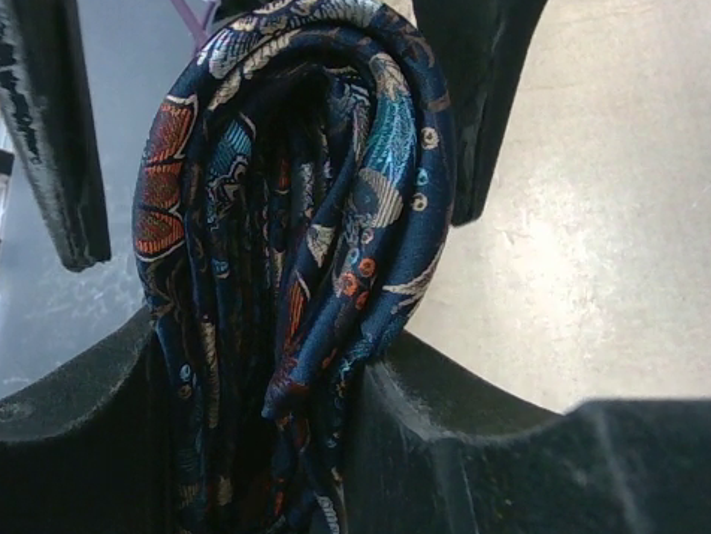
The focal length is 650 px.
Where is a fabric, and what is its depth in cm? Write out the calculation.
Location: (296, 181)
Edge pixels: (142, 278), (429, 278)
Size in the image = 429 - 142 = 287 px
Physical size ≈ 4.4 cm
Depth = focal length * physical size / size in the image = 650 * 4.4 / 287 = 10.0 cm
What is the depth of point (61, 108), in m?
0.110
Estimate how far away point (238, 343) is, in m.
0.107
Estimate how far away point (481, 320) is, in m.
0.298
